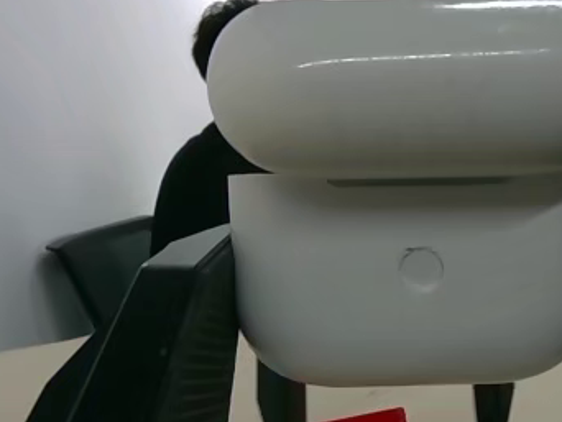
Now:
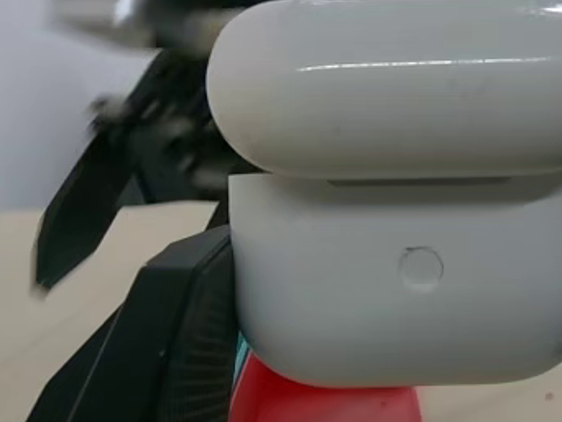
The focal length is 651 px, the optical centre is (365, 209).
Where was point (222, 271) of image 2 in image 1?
on the gripper
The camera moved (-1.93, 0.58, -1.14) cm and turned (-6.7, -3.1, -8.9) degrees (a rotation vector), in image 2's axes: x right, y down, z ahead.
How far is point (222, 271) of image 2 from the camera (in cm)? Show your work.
Match in image 1: it moves with the camera, so can't triangulate
Depth ≈ 8.6 cm
